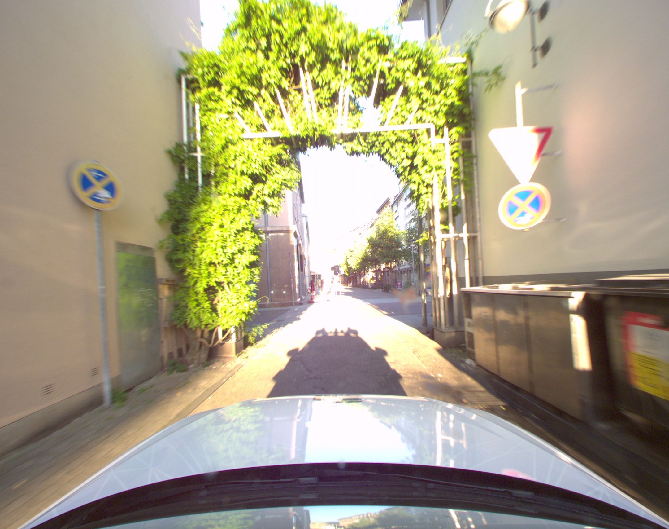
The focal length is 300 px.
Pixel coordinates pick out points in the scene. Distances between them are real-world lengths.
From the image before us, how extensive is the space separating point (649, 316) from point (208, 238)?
6.26m

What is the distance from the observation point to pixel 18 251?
2968mm

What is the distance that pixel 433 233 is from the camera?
260 inches

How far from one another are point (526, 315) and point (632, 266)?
43.5 inches

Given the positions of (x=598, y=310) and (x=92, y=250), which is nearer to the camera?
(x=598, y=310)

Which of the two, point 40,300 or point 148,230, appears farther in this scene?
point 148,230

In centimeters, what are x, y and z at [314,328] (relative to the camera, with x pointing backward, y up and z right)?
(-941, -202, -63)

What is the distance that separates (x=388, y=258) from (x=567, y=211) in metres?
35.4

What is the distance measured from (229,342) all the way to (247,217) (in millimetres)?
2594

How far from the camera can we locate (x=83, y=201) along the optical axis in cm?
381

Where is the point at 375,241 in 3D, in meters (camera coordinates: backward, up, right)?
(-41.51, 3.01, 5.53)

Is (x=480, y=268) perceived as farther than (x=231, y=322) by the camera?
Yes

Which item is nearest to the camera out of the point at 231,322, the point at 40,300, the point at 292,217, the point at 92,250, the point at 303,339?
the point at 40,300

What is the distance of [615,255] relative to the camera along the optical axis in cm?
332

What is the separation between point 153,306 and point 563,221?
21.5ft

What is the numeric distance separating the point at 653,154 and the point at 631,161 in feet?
0.69

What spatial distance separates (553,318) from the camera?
10.1 feet

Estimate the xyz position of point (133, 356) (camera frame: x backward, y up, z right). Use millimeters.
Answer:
(-4515, -1399, -3070)

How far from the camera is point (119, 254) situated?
14.5 ft

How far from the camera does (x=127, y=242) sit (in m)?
4.59

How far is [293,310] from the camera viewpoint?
17.1m

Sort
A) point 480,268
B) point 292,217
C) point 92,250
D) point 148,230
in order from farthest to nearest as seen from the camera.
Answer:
point 292,217 > point 480,268 > point 148,230 > point 92,250

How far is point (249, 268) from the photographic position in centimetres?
633
